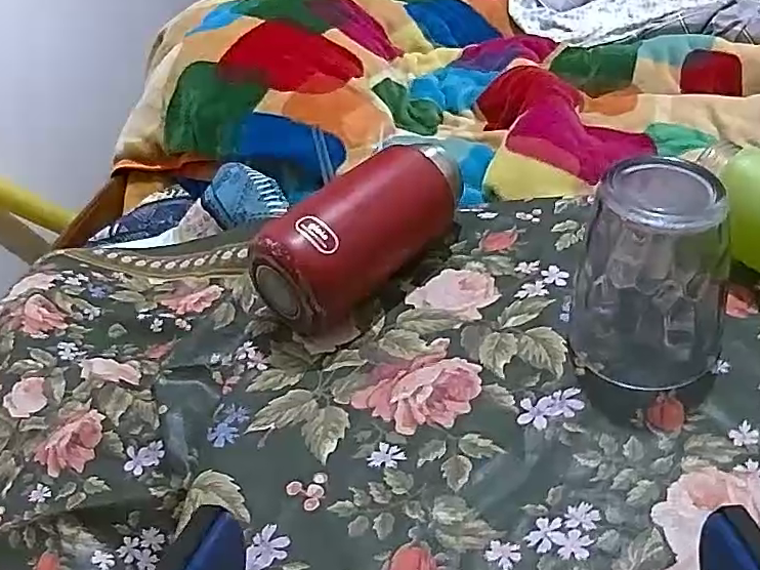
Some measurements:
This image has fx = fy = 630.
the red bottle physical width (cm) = 5.8
